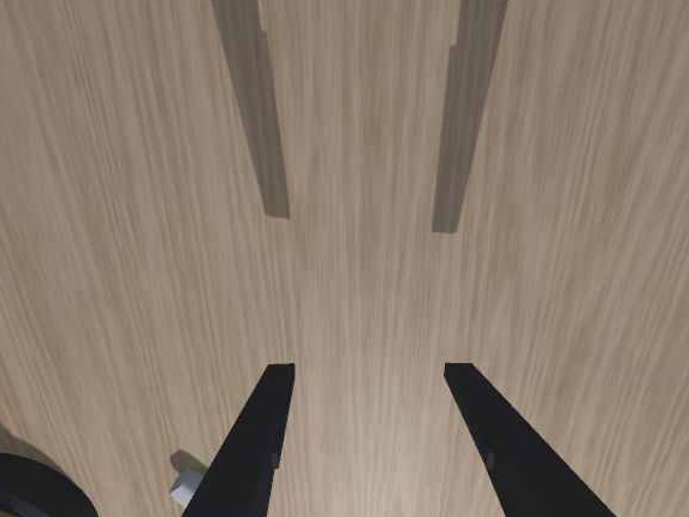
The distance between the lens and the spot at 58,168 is 5.0 inches.
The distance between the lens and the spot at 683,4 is 4.0 inches.
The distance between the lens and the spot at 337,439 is 6.6 inches.
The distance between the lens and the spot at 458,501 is 7.0 inches.
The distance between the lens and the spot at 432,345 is 5.8 inches.
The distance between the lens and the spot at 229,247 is 5.3 inches.
